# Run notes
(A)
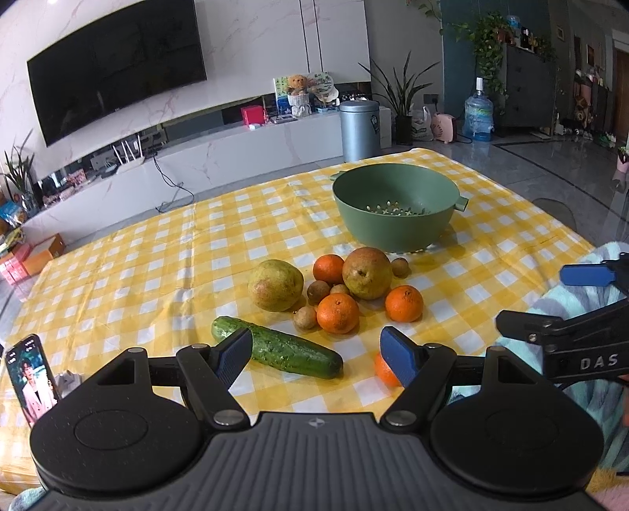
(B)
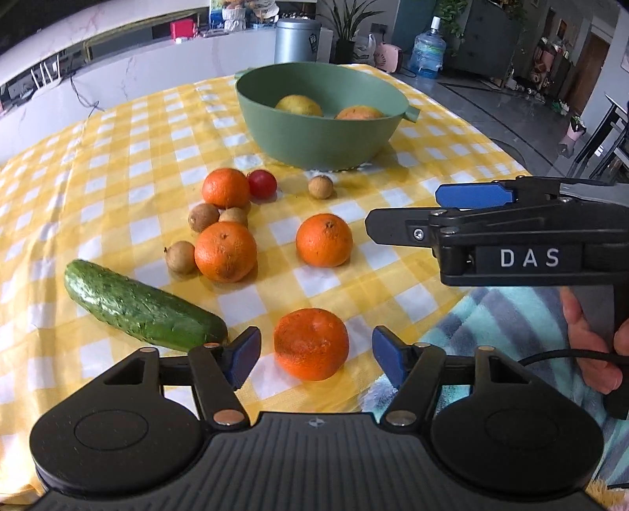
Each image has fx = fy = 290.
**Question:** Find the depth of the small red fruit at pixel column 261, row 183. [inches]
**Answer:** 10.4 inches

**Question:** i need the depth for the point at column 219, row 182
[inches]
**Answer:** 9.2 inches

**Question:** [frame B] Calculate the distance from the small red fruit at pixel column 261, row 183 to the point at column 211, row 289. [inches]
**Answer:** 4.3 inches

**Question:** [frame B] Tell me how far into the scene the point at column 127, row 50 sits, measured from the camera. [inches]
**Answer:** 43.3 inches

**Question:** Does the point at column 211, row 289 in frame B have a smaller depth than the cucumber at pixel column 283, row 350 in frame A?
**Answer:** Yes

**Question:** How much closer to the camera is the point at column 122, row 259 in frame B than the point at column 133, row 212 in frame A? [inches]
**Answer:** 54.3 inches

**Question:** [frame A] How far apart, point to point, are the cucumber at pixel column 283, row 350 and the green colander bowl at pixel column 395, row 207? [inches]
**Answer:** 14.0 inches

